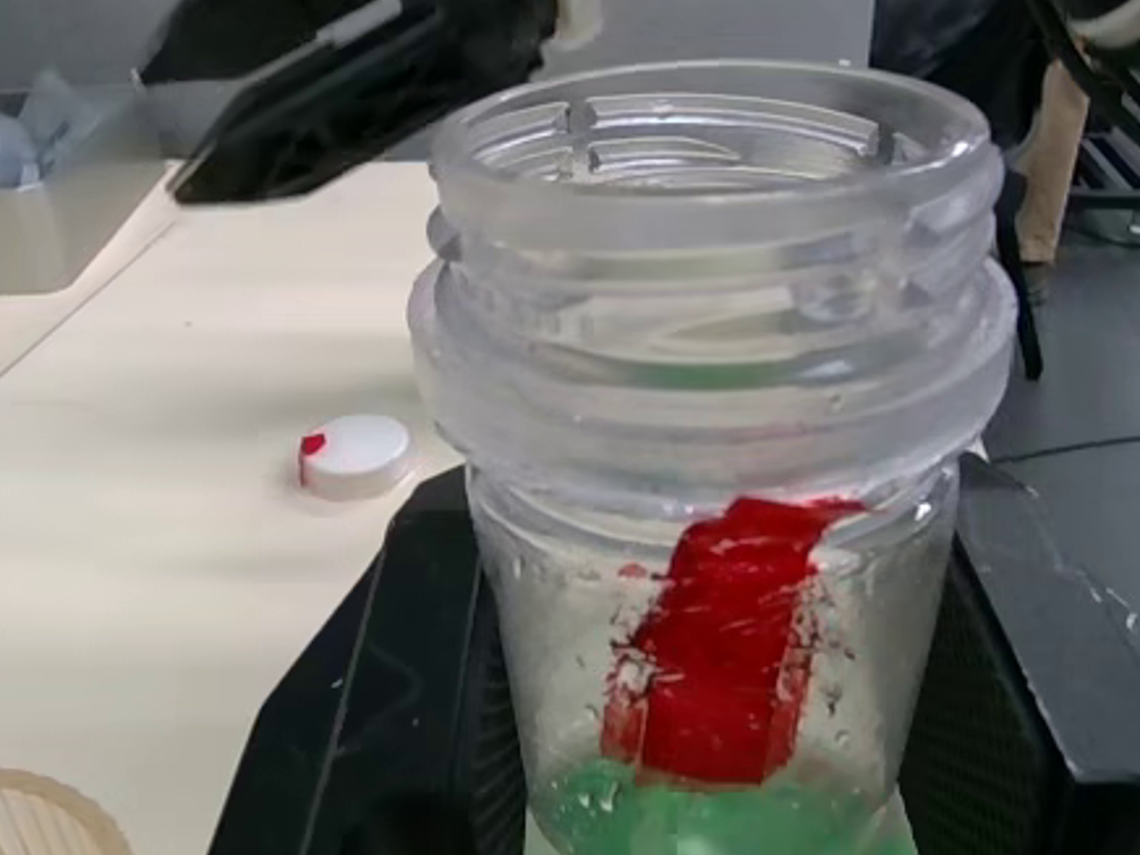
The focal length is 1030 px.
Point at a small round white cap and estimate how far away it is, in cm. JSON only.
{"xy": [351, 458], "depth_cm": 34.4}
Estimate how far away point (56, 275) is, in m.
0.483
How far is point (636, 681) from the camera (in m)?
0.065
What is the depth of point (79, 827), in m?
0.135
